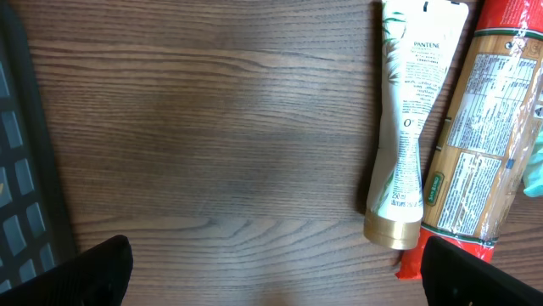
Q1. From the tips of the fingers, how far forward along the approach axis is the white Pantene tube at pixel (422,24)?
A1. 7 in ahead.

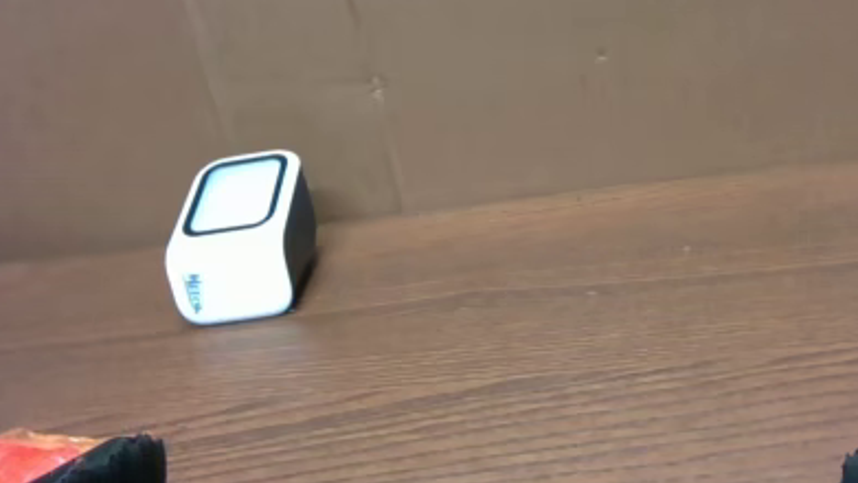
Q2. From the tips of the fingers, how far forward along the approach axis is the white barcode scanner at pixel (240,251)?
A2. 15 in ahead.

